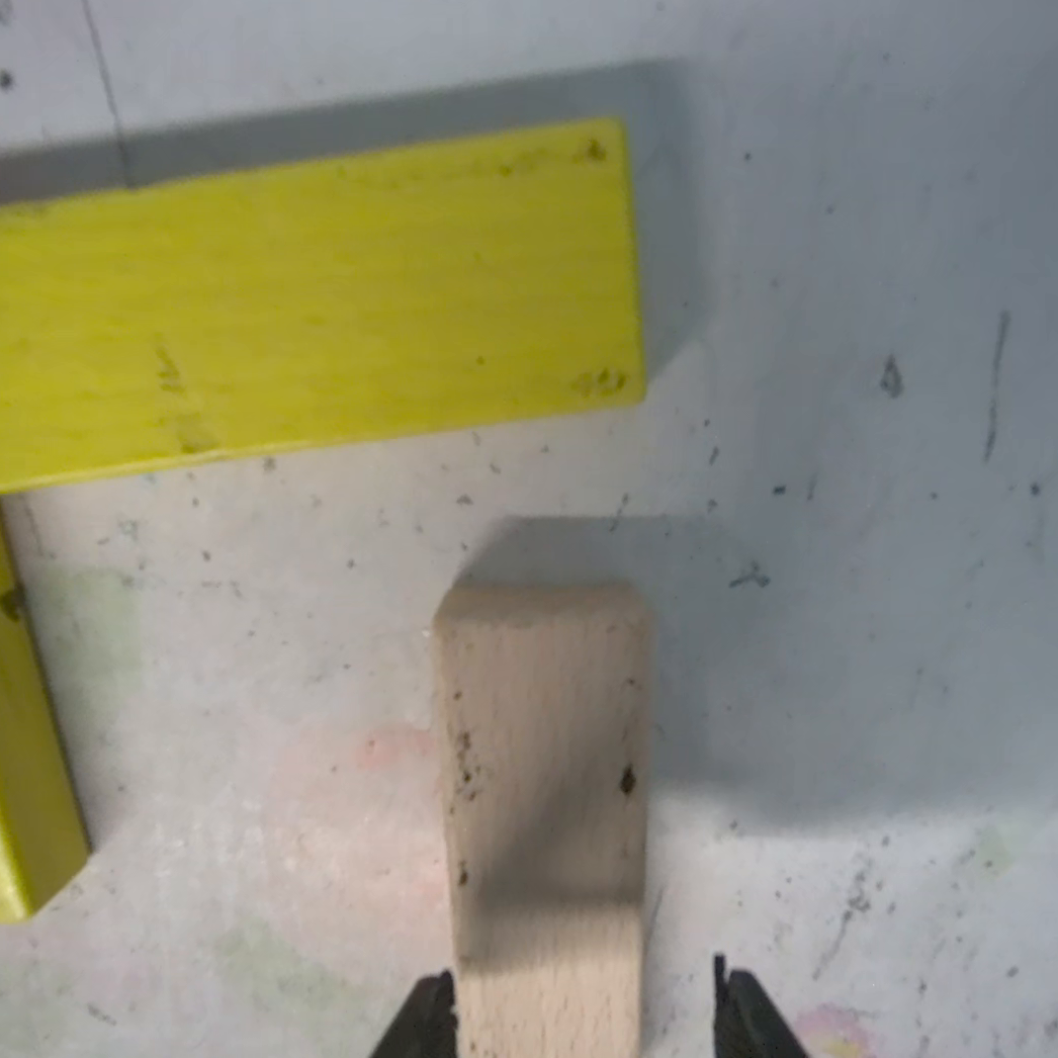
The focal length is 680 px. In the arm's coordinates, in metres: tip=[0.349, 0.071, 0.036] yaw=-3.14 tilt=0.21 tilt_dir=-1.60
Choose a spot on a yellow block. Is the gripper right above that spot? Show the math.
Yellow block: at (401, 291)
Going straight down, the gripper lands at: (572, 972)
Gap right in the picture ≈ -0.022 m
Gap up in the picture ≈ 0.087 m
Picture right, in the arm's axes = (cos(yaw), sin(yaw)) = (cos(-3.14), sin(-3.14)) = (-1.000, -0.002)
Picture up, in the arm's axes = (-sin(yaw), cos(yaw)) = (0.002, -1.000)
Move = gap right * picture right + gap up * picture up = -0.022 * (-1.000, -0.002) + 0.087 * (0.002, -1.000) = (0.022, -0.087) m
Target = tip + move = (0.349, 0.071) + (0.022, -0.087) = (0.371, -0.016) m
Length of the move = sqrt(0.022^2 + (-0.087)^2) = 0.090 m
Lined up (within 0.02 m)? 0.090 >= 0.02, so no
